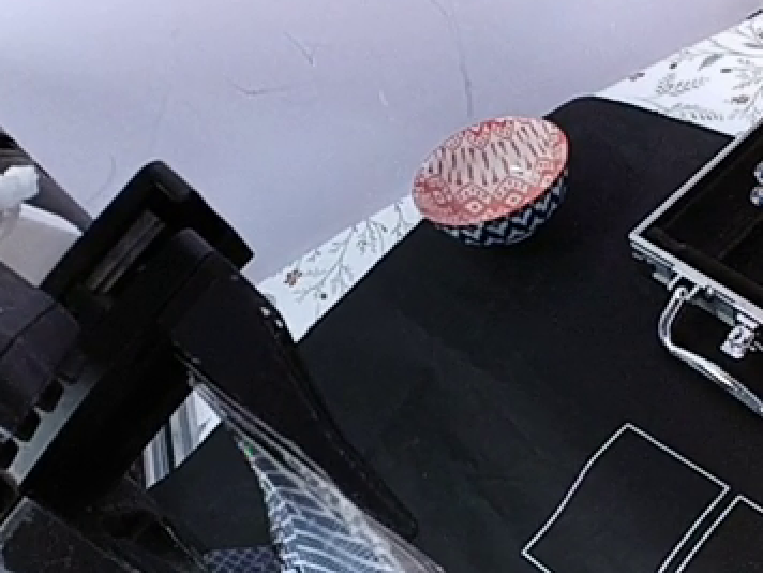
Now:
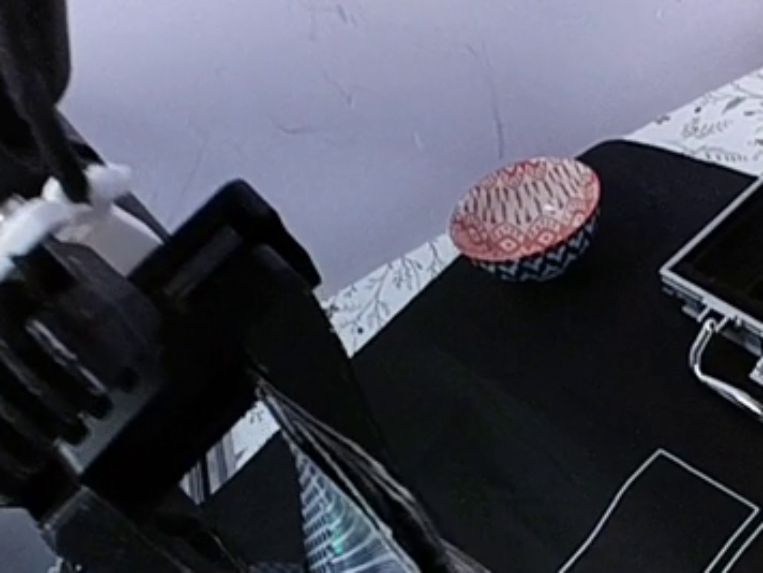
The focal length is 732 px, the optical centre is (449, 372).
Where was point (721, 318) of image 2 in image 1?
[692, 287]
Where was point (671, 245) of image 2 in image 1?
[642, 208]
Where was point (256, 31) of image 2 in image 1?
out of view
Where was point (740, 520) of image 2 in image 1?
[709, 499]
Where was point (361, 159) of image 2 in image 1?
[324, 120]
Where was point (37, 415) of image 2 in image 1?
moved
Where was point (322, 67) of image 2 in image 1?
[282, 26]
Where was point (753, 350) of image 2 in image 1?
[725, 321]
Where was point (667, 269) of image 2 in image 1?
[637, 234]
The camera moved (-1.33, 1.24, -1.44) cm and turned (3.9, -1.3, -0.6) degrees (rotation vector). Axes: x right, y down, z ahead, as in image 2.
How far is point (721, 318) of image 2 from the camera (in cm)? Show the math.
Match in image 1: (692, 287)
Lens distortion: too large to triangulate
Estimated depth ~ 42.9 cm
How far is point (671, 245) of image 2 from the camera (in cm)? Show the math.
Match in image 1: (642, 208)
Lens distortion: too large to triangulate
Estimated depth ~ 51.9 cm
